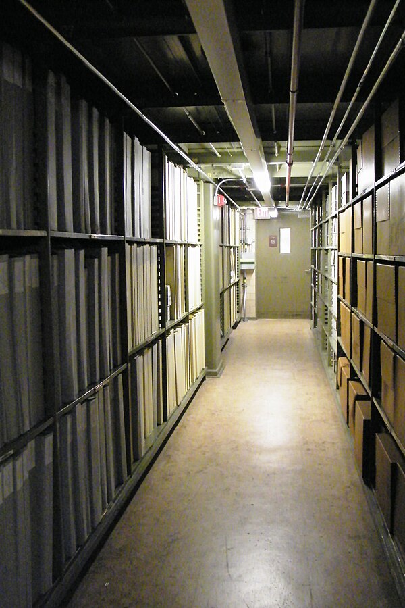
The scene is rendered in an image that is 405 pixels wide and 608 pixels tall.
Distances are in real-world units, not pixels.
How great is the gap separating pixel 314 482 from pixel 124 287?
5.18 feet

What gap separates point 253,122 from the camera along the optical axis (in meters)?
2.79

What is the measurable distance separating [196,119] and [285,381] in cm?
279

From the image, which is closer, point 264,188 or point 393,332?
point 393,332

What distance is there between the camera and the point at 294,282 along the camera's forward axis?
1007 centimetres

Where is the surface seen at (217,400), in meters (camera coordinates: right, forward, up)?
(0.13, 4.51, -0.88)

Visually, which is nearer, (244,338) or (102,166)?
(102,166)

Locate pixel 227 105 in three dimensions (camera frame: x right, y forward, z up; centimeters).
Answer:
(12, 234, 94)

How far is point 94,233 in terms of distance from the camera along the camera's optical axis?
2.19 metres

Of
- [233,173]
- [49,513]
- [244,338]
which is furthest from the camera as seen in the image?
[244,338]

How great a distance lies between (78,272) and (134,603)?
1284 mm

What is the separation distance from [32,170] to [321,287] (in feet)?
17.7

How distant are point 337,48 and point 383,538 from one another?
91.7 inches

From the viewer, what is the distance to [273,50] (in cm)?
244

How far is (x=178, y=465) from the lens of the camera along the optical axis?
3.13m

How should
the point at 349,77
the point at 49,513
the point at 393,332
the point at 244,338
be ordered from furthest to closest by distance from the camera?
the point at 244,338, the point at 349,77, the point at 393,332, the point at 49,513

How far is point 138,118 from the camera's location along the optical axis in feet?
9.24

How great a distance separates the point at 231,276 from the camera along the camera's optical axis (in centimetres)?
802

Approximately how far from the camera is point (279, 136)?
366 cm

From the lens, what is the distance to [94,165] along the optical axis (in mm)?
2148

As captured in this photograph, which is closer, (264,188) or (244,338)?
(264,188)

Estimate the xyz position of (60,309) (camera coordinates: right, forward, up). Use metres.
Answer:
(-0.53, 1.84, -0.02)

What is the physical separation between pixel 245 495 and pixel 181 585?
0.83m
